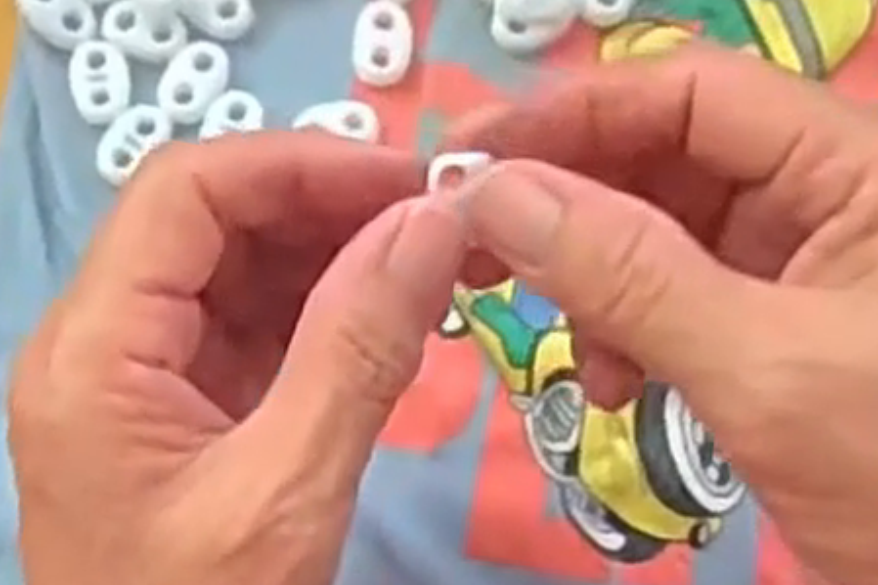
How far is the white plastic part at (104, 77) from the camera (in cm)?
36.7
